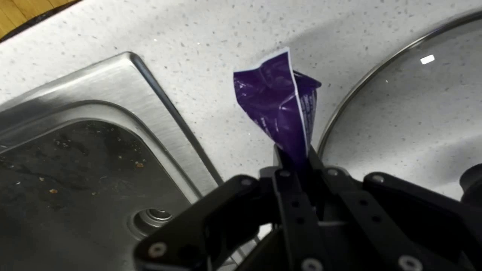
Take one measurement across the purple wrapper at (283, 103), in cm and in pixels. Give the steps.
True span ≈ 3.7 cm
Endpoints: (259, 126), (311, 78)
Apparent span = sqrt((311 - 259)^2 + (126 - 78)^2) = 71 px
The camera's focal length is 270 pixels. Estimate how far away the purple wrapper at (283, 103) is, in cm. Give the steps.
Depth = focal length * true span / apparent span = 270 * 3.7 / 71 = 14.1 cm
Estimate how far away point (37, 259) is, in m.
0.54
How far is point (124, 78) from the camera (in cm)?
22.7
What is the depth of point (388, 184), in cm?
11.6
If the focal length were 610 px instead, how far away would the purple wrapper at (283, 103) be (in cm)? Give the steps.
Depth = focal length * true span / apparent span = 610 * 3.7 / 71 = 31.8 cm
